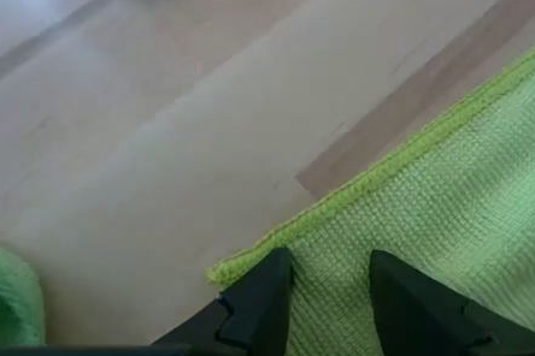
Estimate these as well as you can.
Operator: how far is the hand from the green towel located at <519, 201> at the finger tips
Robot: ~5.5 centimeters
